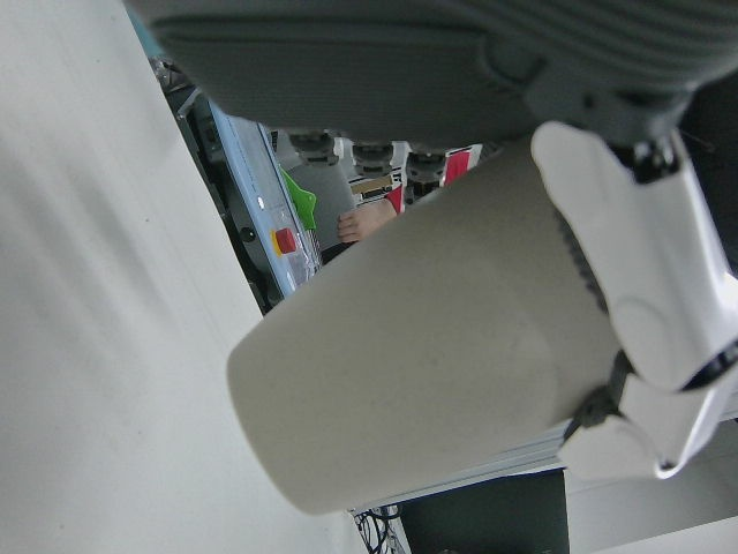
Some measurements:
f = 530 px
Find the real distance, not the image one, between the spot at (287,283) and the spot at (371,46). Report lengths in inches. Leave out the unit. 21.4
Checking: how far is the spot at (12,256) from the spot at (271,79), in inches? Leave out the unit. 7.1
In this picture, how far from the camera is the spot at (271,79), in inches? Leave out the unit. 3.2
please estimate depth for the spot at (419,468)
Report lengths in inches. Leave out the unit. 5.1
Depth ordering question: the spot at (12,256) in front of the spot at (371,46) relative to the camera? nope
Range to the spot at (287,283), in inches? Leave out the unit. 23.9
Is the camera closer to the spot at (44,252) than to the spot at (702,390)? nope
